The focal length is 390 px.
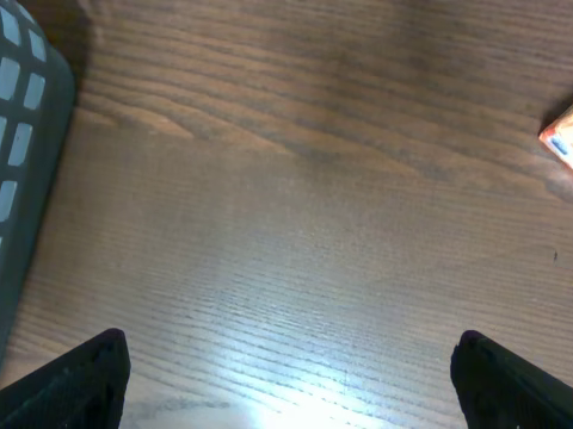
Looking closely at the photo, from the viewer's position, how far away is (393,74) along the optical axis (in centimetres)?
26.6

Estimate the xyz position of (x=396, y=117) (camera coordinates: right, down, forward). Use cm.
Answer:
(7.6, -6.7, 26.6)

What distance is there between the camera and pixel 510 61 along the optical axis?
0.257 m

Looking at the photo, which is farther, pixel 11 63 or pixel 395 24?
pixel 395 24

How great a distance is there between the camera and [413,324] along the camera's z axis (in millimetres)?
264

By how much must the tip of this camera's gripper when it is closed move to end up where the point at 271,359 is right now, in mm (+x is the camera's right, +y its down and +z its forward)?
(-10, 69, 181)

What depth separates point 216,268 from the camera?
11.04 inches

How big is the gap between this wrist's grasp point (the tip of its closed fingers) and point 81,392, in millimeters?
45

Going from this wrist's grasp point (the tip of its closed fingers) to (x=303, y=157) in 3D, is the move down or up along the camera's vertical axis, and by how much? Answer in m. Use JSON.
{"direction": "up", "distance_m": 0.074}

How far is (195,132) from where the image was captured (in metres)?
0.282

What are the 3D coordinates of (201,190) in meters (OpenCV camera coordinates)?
(-0.062, -0.018, 0.282)

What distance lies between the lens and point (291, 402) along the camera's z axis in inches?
10.79

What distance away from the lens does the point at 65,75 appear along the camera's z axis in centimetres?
26.8

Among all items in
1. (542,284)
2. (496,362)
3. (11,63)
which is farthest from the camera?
(542,284)

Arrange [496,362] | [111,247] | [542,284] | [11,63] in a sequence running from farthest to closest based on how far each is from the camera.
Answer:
[111,247], [542,284], [11,63], [496,362]

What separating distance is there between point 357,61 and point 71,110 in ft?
0.701

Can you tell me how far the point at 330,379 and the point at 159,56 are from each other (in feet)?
0.867

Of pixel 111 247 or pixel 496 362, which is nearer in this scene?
pixel 496 362

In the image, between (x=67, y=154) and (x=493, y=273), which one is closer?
(x=493, y=273)

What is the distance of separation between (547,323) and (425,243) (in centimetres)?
9.5

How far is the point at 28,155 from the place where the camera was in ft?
0.814

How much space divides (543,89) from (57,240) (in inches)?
14.27

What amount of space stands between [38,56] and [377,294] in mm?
265

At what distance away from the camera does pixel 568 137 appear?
0.235 metres

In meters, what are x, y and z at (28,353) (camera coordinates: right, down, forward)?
(-0.200, 0.108, 0.298)

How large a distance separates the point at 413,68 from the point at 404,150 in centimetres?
5.7

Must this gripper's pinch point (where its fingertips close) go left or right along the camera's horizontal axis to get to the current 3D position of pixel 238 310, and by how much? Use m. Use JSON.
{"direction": "left", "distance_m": 0.034}
